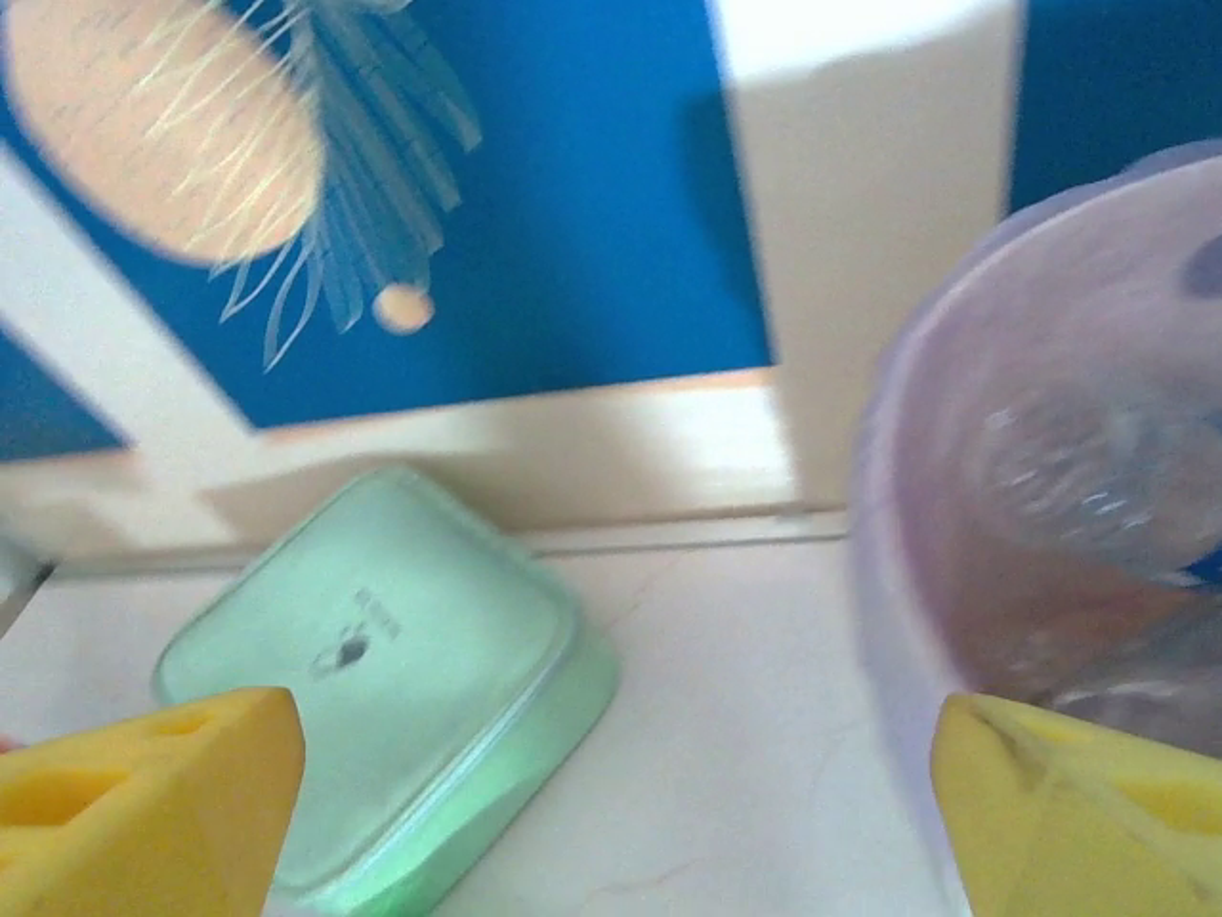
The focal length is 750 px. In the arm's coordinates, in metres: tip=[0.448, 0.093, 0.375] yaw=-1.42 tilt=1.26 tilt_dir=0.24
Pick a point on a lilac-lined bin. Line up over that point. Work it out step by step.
Lilac-lined bin: pixel (896, 480)
Where the gripper would land: below the image
Gap right in the image: about 0.055 m
Gap up in the image: about 0.087 m
Image right, in the arm's axes = (cos(yaw), sin(yaw)) = (cos(-1.42), sin(-1.42)) = (0.150, -0.989)
Image up, in the arm's axes = (-sin(yaw), cos(yaw)) = (0.989, 0.150)
Move = gap right * image right + gap up * image up = 0.055 * (0.150, -0.989) + 0.087 * (0.989, 0.150) = (0.094, -0.041) m
Goal = tip + move = (0.448, 0.093) + (0.094, -0.041) = (0.542, 0.052) m
Distance to move = sqrt(0.094^2 + (-0.041)^2) = 0.103 m
Already lined up (within 0.02 m)? 0.103 >= 0.02, so no
